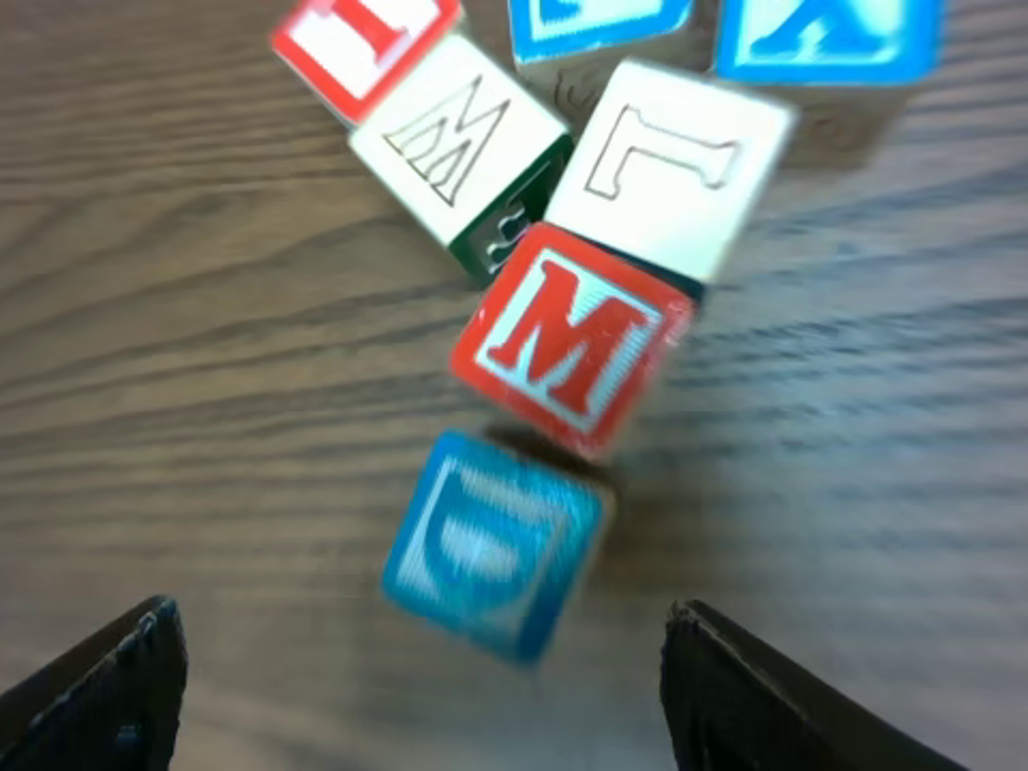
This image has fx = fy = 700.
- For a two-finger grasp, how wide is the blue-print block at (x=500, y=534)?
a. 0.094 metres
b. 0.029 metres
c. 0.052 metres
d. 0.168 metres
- b
